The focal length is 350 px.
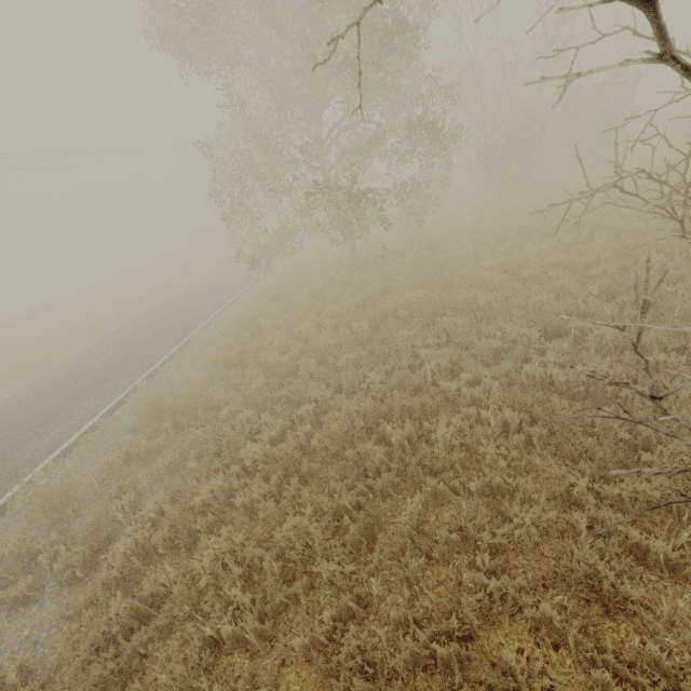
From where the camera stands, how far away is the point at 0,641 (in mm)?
4438

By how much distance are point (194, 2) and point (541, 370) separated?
13.9m

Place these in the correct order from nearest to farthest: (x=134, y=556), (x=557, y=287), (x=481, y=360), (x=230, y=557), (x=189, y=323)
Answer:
1. (x=230, y=557)
2. (x=134, y=556)
3. (x=481, y=360)
4. (x=557, y=287)
5. (x=189, y=323)

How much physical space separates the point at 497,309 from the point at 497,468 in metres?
4.88

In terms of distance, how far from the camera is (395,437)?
210 inches

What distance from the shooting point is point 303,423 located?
6.49 meters

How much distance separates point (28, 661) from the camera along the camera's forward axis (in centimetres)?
416

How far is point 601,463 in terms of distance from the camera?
3.94 meters

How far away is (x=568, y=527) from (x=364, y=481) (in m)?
2.59

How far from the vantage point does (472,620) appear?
313 centimetres

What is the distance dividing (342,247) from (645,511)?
19388mm

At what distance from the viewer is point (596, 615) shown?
314cm

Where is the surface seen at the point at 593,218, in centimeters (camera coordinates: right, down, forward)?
(854, -437, 1191)

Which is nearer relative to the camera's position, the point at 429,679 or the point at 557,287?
the point at 429,679

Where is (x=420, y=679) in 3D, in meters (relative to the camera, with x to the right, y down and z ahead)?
(0.67, 3.00, 3.11)

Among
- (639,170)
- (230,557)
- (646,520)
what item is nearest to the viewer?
(639,170)

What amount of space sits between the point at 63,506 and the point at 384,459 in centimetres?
588

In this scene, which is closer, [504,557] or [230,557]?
[504,557]

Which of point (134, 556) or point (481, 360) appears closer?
point (134, 556)

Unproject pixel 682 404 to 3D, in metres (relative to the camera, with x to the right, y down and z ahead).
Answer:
(4.38, 0.76, 4.48)
